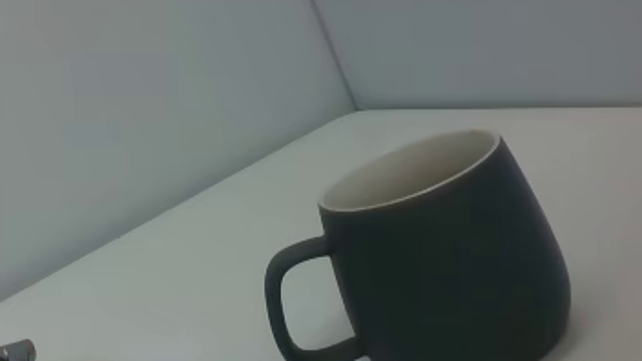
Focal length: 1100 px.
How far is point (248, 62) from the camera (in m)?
0.953
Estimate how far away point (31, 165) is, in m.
0.880
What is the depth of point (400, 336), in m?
0.462
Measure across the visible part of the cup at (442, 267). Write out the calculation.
Real size ≈ 13.3 cm
Edges: (278, 344), (544, 220)
Size in pixels = sqrt((544 - 278)^2 + (344 - 220)^2) = 293 px
